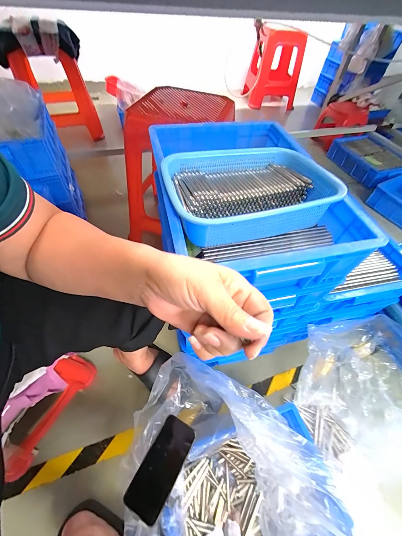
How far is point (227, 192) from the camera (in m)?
0.372
